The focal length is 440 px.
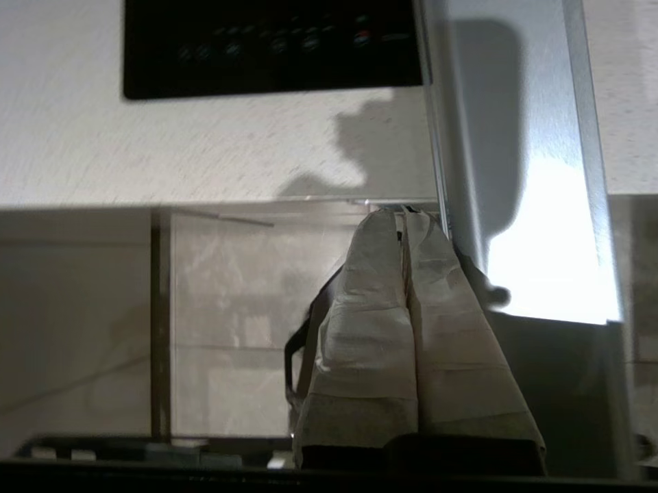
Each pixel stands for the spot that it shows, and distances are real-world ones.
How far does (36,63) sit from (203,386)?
1.073 m

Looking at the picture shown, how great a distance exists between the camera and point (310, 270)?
1206mm

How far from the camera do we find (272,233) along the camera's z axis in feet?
3.983

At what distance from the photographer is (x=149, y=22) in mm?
428

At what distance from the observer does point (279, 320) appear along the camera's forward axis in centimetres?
125.3

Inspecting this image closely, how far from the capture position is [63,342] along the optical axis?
3.258 feet

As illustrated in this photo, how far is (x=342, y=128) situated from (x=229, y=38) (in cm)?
13.5

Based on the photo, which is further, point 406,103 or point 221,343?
point 221,343

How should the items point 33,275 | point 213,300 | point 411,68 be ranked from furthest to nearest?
point 213,300
point 33,275
point 411,68

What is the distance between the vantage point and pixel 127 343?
1.176 m

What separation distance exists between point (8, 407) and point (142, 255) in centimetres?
47.0

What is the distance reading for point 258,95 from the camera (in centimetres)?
40.1

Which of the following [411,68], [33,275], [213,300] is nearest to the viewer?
[411,68]

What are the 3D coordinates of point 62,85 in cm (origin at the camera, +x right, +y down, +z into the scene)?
(-26.6, -16.2, 45.7)

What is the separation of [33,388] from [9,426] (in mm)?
76

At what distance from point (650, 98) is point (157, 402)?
52.25 inches

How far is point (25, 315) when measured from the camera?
918 mm

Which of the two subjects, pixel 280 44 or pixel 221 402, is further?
pixel 221 402

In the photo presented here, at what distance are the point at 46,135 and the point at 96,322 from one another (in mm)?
740

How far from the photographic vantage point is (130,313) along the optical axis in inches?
46.81

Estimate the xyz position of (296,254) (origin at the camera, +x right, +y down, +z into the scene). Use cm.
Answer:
(-8.6, 2.1, 120.8)

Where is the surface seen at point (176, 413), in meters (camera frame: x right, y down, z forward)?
(-0.467, 0.514, 1.383)

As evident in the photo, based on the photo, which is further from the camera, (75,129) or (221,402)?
(221,402)
